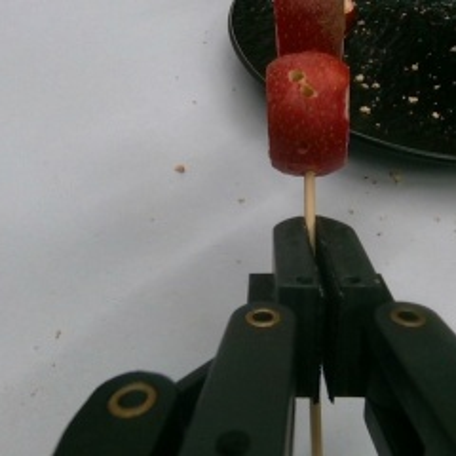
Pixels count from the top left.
- What's the minimum gripper opening that fits around the red fruit chunk near (306,75)? No need to be exact.
- 18 millimeters
- What's the overall length of the red fruit chunk near (306,75)? No need to be exact.
- 26 millimeters
